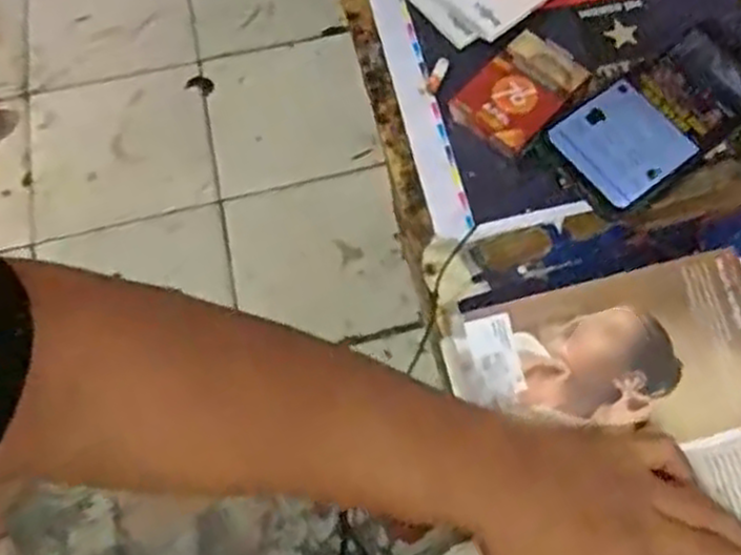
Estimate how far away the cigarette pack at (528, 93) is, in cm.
55.9
